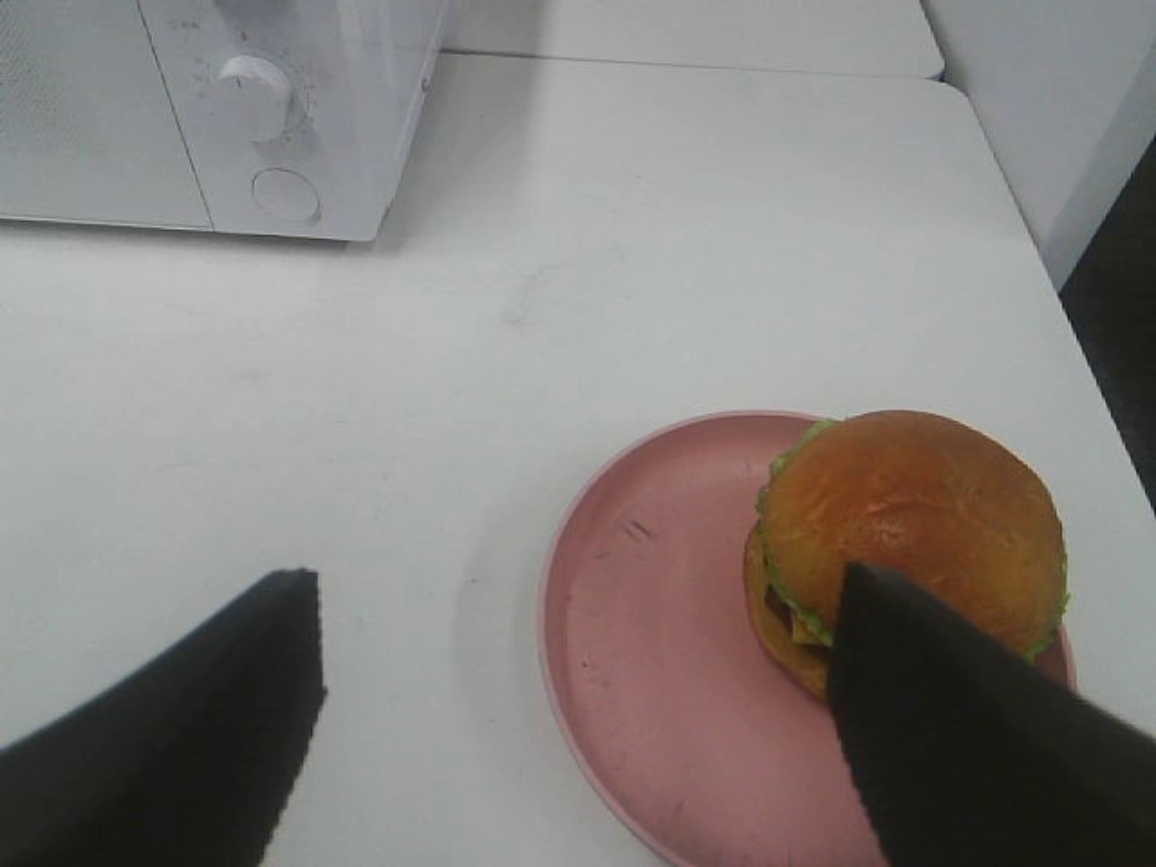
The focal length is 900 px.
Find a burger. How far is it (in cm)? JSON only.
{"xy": [904, 540], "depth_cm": 29.1}
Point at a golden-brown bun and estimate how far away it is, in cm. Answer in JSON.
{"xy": [913, 506], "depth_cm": 29.5}
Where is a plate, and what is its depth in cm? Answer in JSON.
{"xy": [634, 613], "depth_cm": 38.9}
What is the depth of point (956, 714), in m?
0.089
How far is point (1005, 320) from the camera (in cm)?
52.1
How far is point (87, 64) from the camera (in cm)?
44.5
